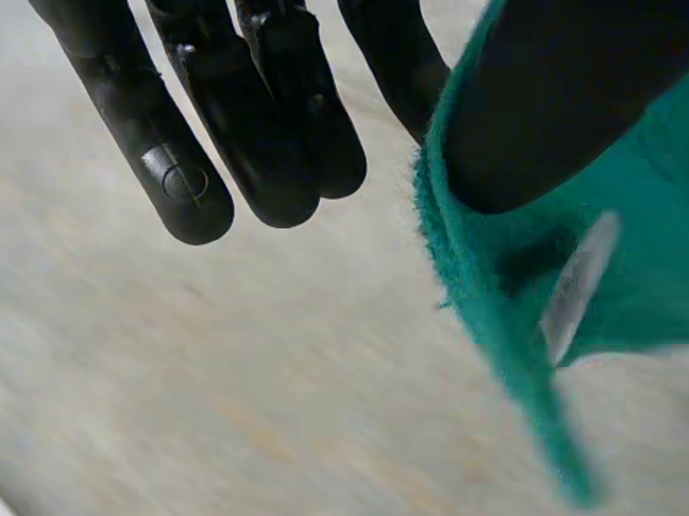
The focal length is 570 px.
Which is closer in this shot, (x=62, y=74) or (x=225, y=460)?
(x=225, y=460)

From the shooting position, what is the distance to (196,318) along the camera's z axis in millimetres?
605

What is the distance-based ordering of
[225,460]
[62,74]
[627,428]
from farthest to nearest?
[62,74] → [225,460] → [627,428]

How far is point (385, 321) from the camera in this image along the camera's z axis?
54.7 cm

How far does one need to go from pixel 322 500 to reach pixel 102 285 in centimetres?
34.1

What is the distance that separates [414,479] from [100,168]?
504mm

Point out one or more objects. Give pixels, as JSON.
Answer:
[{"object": "small white label", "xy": [576, 286]}]

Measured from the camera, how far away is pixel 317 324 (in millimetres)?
566

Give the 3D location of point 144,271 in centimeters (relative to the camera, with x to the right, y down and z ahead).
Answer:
(-22.4, 1.4, 63.7)

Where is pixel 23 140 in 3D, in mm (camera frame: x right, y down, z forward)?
(-417, -153, 731)

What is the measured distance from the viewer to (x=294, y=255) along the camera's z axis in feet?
1.94

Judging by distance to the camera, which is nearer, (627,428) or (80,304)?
(627,428)

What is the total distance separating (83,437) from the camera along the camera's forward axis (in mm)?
608

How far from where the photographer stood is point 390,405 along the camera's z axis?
527 mm

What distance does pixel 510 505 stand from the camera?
0.48 meters

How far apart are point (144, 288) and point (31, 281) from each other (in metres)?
0.16

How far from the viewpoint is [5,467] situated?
625 millimetres

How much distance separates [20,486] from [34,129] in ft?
1.42
